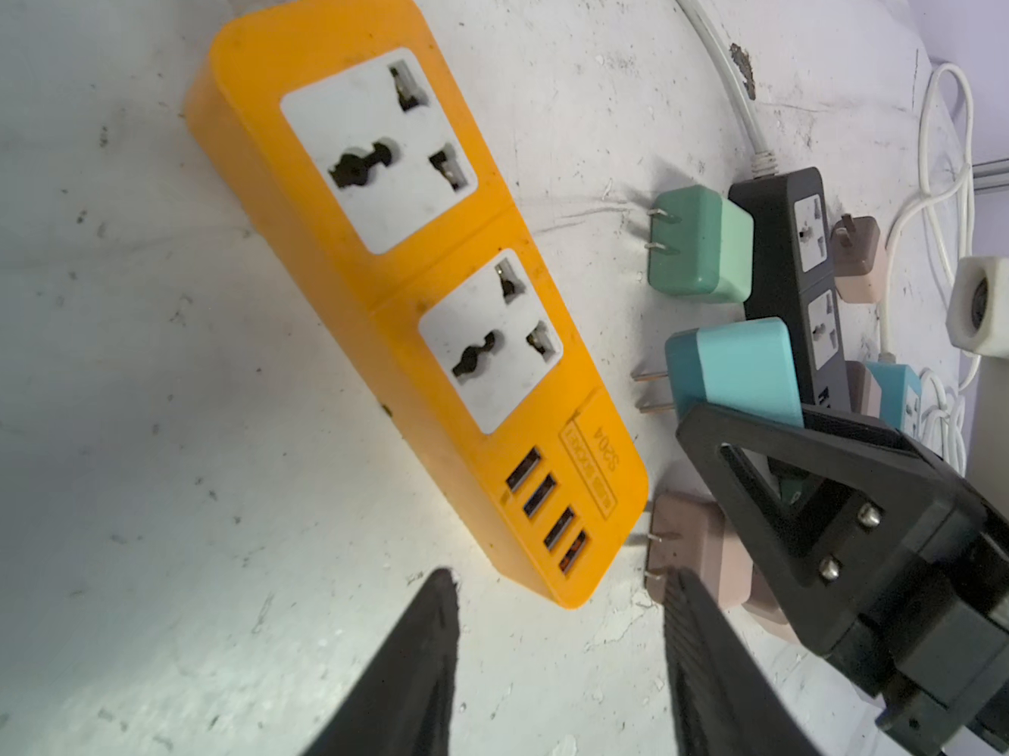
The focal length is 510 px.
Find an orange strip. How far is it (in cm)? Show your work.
Pixel: (405, 272)
Endpoints: (263, 9), (623, 545)
Size in the image = √((623 - 263)² + (545 - 9)²) = 646 px
Physical size ≈ 15.9 cm
Depth = focal length × physical size / size in the image = 510 × 15.9 / 646 = 12.6 cm
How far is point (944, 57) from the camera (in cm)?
61.1
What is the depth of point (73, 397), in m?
0.10
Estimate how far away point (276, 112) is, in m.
0.10
